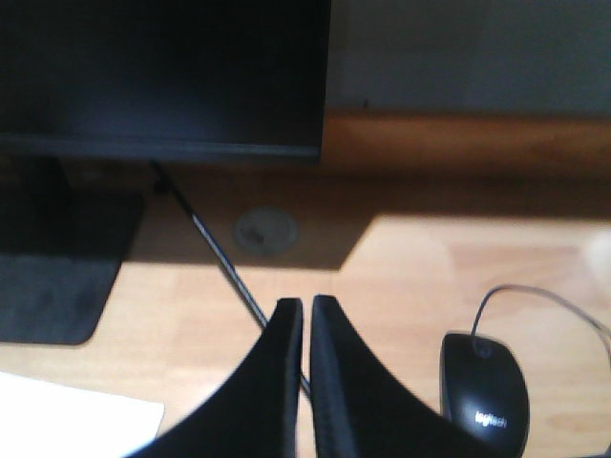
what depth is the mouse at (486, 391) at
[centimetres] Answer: 34.4 cm
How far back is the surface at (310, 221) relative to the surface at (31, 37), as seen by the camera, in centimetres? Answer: 23.2 cm
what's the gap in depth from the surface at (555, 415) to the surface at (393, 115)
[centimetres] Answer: 14.6 cm
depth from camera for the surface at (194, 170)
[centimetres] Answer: 56.1 cm
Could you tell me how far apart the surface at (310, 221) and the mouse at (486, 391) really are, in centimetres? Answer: 23.9 cm
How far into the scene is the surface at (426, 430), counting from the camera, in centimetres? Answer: 6.4 cm
